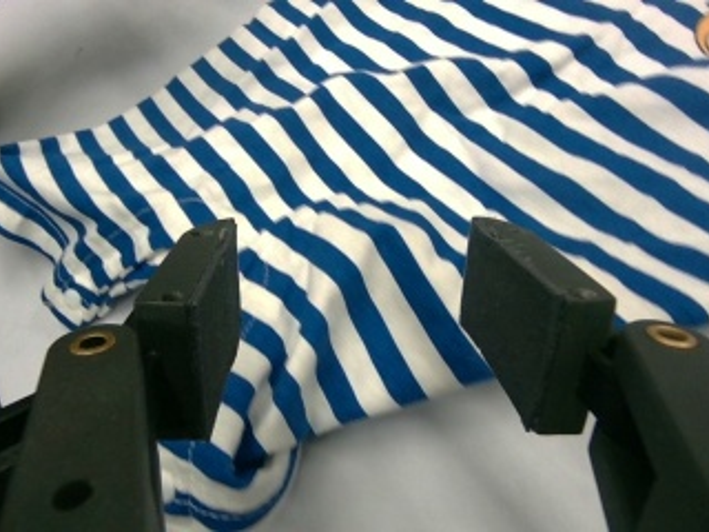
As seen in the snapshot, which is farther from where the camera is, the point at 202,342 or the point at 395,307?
the point at 395,307

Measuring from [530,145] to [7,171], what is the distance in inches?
9.12

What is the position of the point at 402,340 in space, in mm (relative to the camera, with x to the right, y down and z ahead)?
(16, 26, 172)

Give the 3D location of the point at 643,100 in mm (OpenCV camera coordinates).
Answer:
(107, -61, 186)

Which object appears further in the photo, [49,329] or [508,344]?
[49,329]

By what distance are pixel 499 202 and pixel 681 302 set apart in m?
0.066

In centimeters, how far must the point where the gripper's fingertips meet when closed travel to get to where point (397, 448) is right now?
6.9

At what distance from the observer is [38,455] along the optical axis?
0.165ft

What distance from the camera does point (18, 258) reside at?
24.4 centimetres

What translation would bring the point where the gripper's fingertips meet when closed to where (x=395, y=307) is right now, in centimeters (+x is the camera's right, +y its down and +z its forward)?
(1.4, 0.8, 6.5)

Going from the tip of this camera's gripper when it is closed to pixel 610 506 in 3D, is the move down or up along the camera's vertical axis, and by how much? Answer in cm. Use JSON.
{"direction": "down", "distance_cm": 2.8}

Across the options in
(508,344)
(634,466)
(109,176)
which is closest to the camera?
(634,466)

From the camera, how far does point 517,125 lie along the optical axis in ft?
0.646

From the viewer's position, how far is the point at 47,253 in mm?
224

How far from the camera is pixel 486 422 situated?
6.03 inches

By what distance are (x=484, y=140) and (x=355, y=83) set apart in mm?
65

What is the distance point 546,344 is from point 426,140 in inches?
5.58

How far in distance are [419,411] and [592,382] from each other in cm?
8.9

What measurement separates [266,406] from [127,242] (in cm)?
10.1

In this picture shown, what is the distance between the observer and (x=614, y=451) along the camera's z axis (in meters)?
0.071

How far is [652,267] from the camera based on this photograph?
16.3 cm

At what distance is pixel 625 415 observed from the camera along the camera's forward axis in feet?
0.231

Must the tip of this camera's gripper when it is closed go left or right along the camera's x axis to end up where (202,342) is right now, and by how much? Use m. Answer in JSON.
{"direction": "left", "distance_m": 0.025}

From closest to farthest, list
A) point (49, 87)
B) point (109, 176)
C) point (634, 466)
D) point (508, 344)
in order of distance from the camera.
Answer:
1. point (634, 466)
2. point (508, 344)
3. point (109, 176)
4. point (49, 87)

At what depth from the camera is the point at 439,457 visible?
0.152 metres

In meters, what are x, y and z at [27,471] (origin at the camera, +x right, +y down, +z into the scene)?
(-0.035, 0.022, 0.048)
